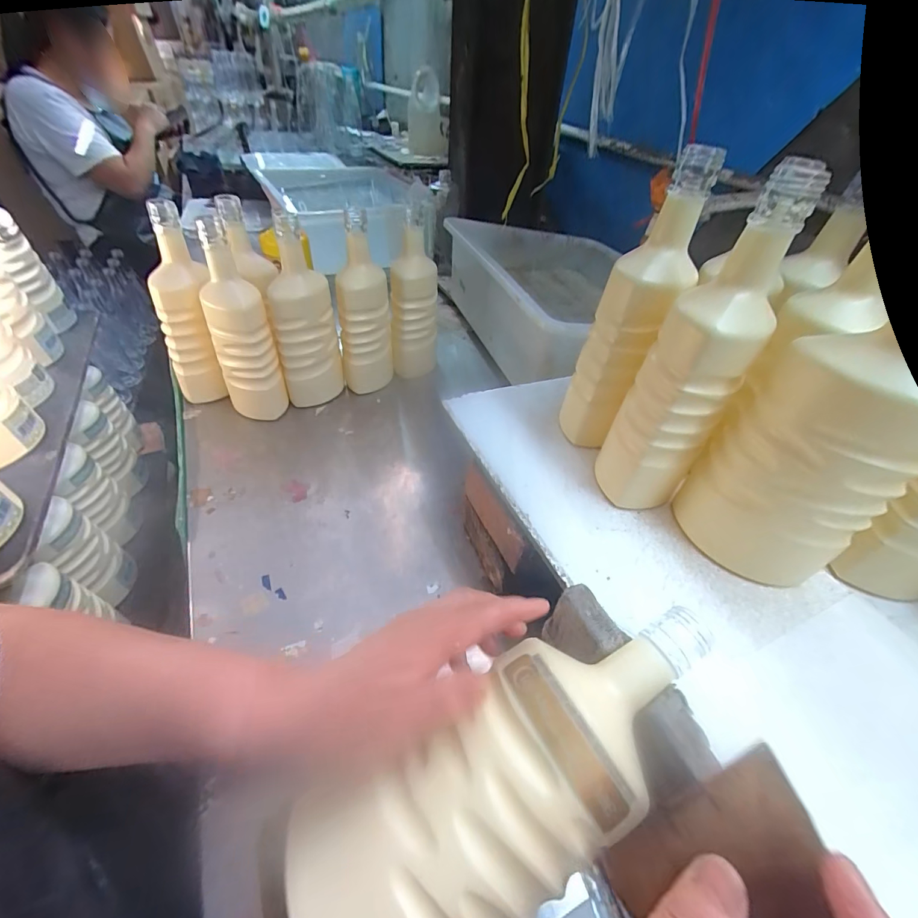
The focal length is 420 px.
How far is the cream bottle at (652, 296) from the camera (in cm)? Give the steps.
Edges: (725, 152), (562, 432)
Real size: about 30.1 cm
Size in pixels = sqrt((725 - 562)^2 + (432 - 152)^2) = 324 px
Depth = focal length * real size / size in pixels = 420 * 30.1 / 324 = 39.0 cm
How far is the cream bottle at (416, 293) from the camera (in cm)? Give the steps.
Edges: (413, 208), (412, 378)
Real size: about 27.6 cm
Size in pixels = sqrt((413 - 412)^2 + (378 - 208)^2) = 170 px
Depth = focal length * real size / size in pixels = 420 * 27.6 / 170 = 68.2 cm
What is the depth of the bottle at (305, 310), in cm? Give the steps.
Edges: (283, 212), (318, 406)
Real size: about 28.6 cm
Size in pixels = sqrt((318 - 283)^2 + (406 - 212)^2) = 197 px
Depth = focal length * real size / size in pixels = 420 * 28.6 / 197 = 61.0 cm
